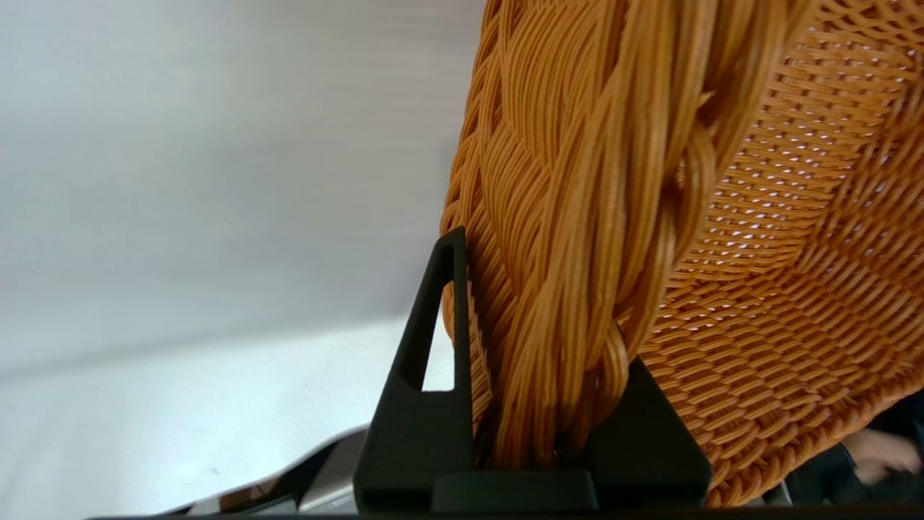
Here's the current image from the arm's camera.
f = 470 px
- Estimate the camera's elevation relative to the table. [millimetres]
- ~173 millimeters
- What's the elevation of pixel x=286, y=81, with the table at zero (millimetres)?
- ~0 millimeters
